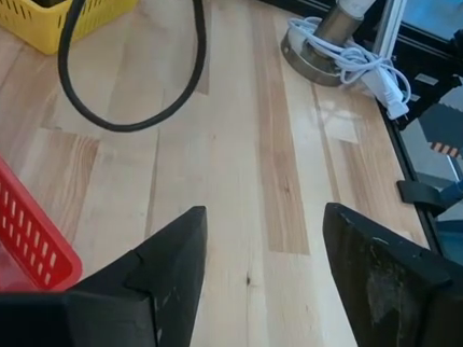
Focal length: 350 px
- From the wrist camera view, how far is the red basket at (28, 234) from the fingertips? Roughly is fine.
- 14 centimetres
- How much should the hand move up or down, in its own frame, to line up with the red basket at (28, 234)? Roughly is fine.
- down: 4 centimetres
